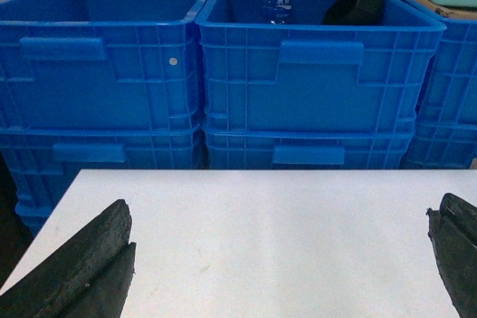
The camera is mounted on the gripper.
Query: Robot, is the blue crate located at (x=301, y=76) under 0.9 metres from your finger tips? Write 1 for yes and 0 for no.
Result: 1
